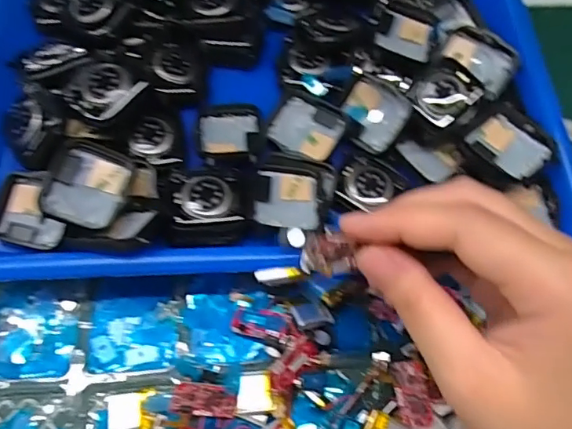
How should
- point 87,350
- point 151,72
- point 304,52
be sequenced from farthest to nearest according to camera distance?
point 304,52 > point 151,72 > point 87,350

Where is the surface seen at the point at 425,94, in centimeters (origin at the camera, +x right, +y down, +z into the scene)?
(7.7, -6.7, 28.3)

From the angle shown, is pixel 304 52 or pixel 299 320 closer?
pixel 299 320

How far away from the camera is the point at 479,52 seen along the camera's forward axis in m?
0.298

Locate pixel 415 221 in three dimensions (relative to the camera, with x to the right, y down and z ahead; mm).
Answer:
(43, 2, 171)

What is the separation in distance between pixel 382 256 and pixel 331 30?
17.3cm

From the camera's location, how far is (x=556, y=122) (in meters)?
0.288

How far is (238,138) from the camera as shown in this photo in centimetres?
28.1

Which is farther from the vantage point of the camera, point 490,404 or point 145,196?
point 145,196

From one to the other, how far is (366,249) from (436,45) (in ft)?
0.546

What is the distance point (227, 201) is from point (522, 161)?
0.502ft

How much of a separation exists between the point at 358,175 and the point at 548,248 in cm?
12.6

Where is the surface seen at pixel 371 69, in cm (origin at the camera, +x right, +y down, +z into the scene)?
(5.0, -8.5, 29.6)

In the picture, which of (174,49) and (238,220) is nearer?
(238,220)

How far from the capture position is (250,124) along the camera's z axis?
0.945ft

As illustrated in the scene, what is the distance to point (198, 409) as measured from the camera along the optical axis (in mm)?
233

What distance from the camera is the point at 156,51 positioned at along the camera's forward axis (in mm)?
290

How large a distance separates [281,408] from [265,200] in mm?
99

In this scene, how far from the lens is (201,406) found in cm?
23.3

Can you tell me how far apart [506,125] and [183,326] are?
0.203m

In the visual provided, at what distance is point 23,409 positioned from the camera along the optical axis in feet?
0.793

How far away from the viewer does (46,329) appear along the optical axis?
255 millimetres

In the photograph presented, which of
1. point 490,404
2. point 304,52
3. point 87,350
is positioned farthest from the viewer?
point 304,52
